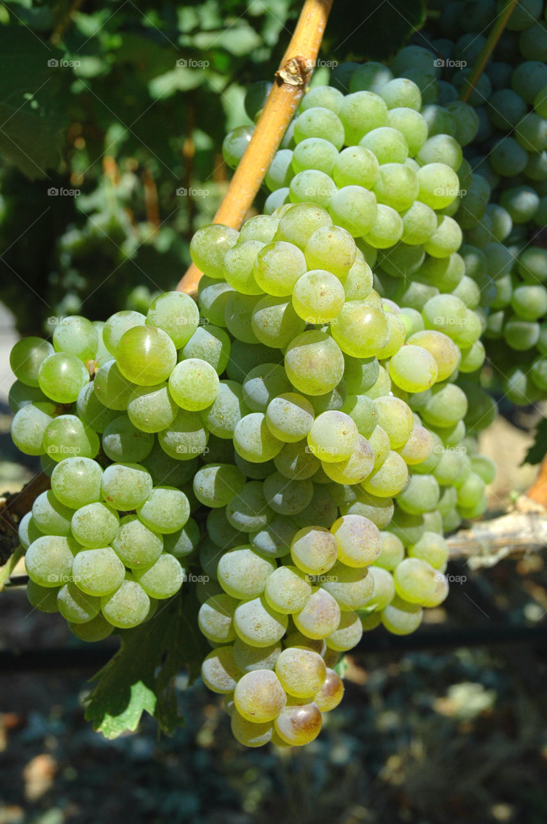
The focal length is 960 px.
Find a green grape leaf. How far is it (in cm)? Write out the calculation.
Location: (148, 671)
Endpoints: (102, 733), (196, 600)
Size in pixels = sqrt((196 - 102)^2 + (733 - 600)^2) = 163 px
True size: about 4.9 cm
Depth = focal length * true size / size in pixels = 960 * 4.9 / 163 = 28.9 cm
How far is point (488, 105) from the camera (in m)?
0.303
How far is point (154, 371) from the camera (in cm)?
23.0
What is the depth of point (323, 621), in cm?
24.5
